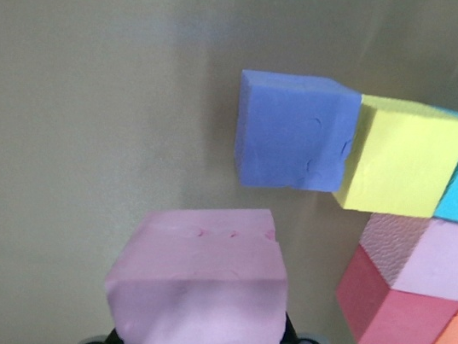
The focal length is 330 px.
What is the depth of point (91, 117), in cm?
23.0
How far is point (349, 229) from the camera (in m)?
0.281
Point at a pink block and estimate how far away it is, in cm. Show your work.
Position in the image: (196, 283)
Edge pixels: (108, 302), (286, 302)
Size in pixels = 286 - 108 = 178 px
Real size ≈ 5.9 cm
Depth = focal length · real size / size in pixels = 330 · 5.9 / 178 = 10.9 cm
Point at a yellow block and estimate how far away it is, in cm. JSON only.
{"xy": [408, 143], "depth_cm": 18.2}
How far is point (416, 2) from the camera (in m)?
0.205
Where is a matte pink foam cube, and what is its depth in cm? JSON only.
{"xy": [385, 317], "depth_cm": 24.5}
